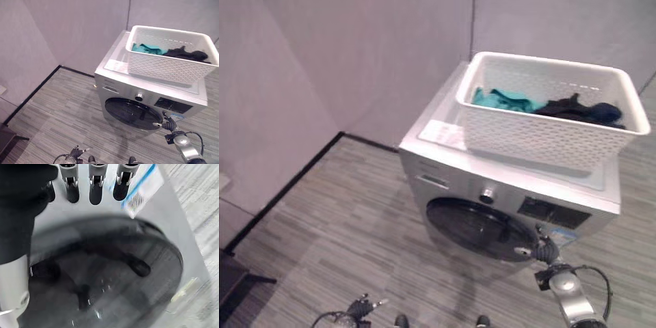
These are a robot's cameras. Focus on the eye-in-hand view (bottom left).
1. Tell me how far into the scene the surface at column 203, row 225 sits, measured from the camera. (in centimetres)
72.2 centimetres
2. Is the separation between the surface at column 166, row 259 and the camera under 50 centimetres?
yes
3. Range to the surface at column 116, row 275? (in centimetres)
24.9 centimetres
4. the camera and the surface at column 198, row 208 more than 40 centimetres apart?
yes
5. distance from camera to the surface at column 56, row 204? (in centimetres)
16.4 centimetres
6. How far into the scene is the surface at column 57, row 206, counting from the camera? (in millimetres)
166 millimetres
